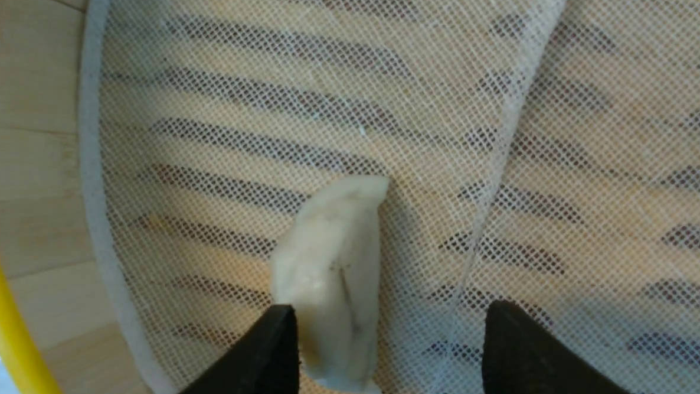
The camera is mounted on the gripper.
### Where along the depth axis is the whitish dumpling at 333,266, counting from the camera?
approximately 0.119 metres

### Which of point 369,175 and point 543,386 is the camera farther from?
point 369,175

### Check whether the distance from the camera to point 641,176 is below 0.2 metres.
yes

